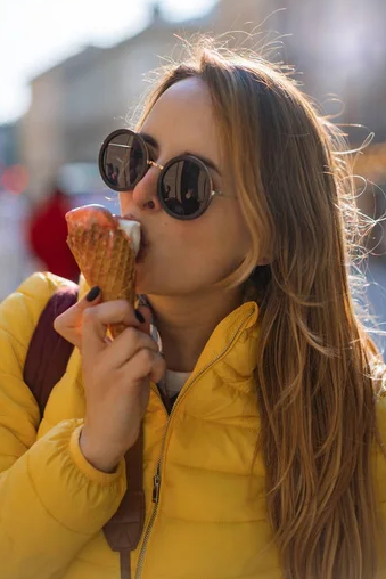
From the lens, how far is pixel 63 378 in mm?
1742

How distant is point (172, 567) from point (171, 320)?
532 millimetres

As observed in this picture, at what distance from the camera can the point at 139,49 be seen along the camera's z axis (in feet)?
187

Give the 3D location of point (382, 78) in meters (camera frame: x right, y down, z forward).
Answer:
(6.42, -7.17, 28.44)

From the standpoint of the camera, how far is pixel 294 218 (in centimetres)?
191

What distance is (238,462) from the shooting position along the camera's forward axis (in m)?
1.76

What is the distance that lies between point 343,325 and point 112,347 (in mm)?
614

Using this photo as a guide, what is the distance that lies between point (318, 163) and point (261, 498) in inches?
30.3

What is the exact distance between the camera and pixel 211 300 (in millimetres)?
1897

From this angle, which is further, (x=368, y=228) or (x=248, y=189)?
(x=368, y=228)

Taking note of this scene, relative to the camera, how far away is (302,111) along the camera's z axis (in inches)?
75.9

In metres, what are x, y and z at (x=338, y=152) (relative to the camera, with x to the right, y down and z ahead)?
(0.38, -0.35, 2.16)

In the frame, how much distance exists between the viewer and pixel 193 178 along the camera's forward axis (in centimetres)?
170

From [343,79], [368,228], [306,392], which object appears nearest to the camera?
[306,392]

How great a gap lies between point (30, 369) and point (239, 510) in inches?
20.7

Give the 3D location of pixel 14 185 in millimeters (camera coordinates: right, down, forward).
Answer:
(-3853, -2245, 18105)

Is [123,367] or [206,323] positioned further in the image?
[206,323]

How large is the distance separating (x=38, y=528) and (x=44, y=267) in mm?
7843

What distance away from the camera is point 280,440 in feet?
5.84

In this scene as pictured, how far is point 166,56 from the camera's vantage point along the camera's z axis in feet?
7.78

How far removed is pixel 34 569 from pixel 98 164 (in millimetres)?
853

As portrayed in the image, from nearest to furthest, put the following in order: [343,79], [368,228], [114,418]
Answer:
1. [114,418]
2. [368,228]
3. [343,79]

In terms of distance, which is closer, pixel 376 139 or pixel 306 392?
pixel 306 392
